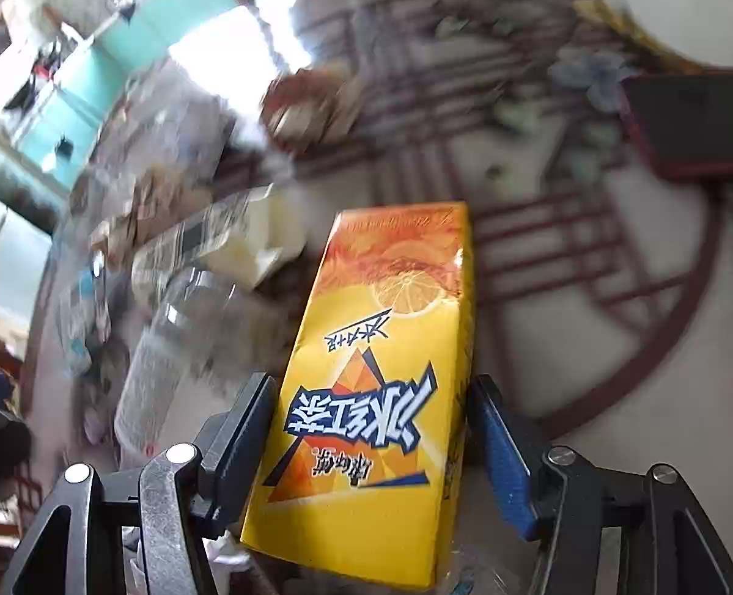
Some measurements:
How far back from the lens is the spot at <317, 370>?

4 inches.

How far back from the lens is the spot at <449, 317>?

4 inches.

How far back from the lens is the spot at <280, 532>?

3 inches.

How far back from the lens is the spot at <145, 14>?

64 inches.

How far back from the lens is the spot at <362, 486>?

3 inches.

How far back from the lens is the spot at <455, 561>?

5 inches.

